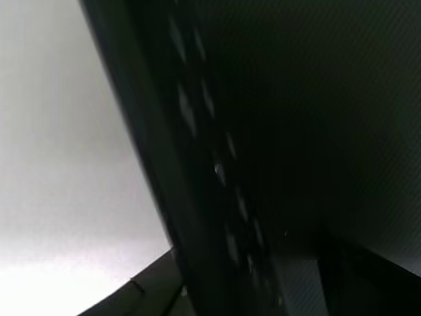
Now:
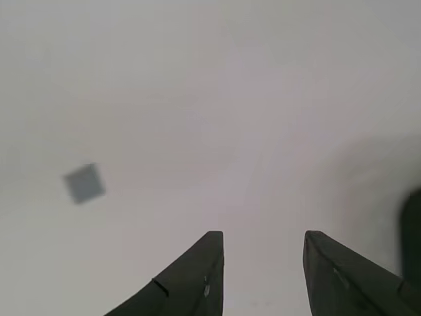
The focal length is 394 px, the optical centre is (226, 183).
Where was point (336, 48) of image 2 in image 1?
out of view
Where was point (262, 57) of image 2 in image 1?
out of view
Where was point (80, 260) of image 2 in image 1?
out of view
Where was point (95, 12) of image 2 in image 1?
out of view
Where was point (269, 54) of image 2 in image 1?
out of view
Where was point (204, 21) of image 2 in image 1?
out of view
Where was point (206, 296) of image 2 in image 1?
on the gripper
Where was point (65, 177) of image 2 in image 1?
out of view
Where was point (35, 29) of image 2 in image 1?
out of view
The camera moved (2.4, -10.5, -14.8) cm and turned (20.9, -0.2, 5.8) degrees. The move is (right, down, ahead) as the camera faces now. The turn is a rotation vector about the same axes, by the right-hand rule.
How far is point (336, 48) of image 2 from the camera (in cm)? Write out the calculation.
In image 1: out of view, so can't triangulate
Estimated depth ≈ 26.9 cm
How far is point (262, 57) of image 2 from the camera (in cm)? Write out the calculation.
In image 1: out of view, so can't triangulate
Estimated depth ≈ 27.1 cm
